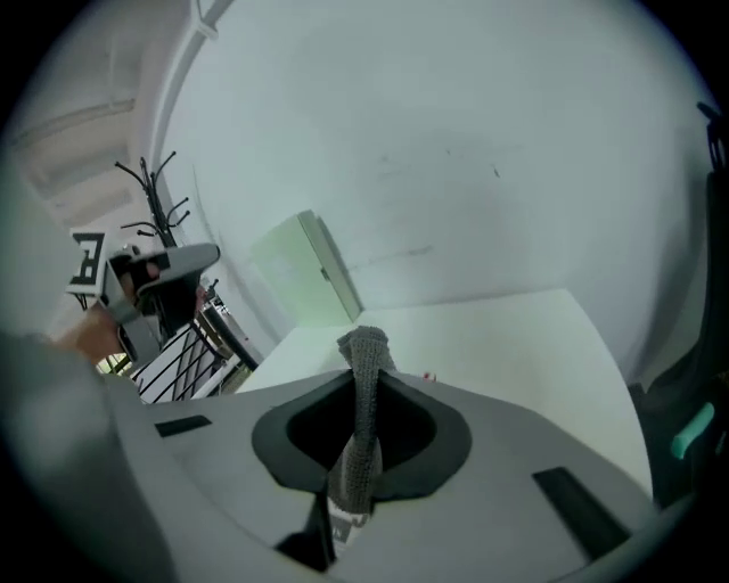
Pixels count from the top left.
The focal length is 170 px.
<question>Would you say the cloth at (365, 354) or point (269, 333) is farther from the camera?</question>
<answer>point (269, 333)</answer>
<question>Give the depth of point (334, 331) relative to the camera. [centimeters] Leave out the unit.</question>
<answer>49</answer>
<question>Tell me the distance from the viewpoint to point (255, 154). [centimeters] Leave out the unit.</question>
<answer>38</answer>
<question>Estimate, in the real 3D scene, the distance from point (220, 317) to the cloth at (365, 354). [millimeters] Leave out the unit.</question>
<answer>849</answer>
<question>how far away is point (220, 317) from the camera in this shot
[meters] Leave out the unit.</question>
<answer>0.64</answer>
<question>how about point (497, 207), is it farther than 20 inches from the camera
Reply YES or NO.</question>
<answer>NO</answer>
